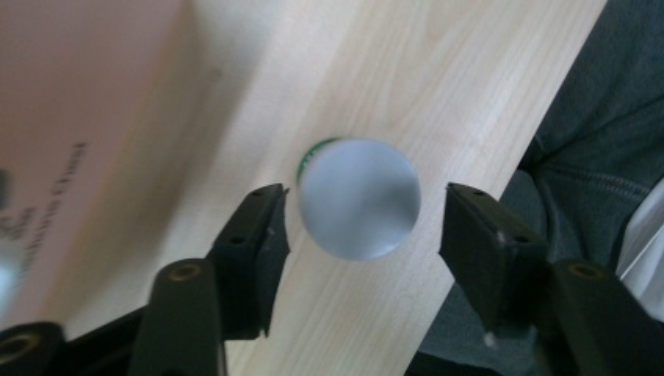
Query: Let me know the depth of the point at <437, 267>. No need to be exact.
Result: 18 centimetres
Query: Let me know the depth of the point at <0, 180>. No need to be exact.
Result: 9 centimetres
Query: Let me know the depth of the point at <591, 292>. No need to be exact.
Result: 6 centimetres
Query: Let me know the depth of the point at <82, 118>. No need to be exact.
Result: 11 centimetres
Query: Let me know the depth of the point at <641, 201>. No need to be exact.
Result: 25 centimetres
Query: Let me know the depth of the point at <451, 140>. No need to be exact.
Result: 17 centimetres
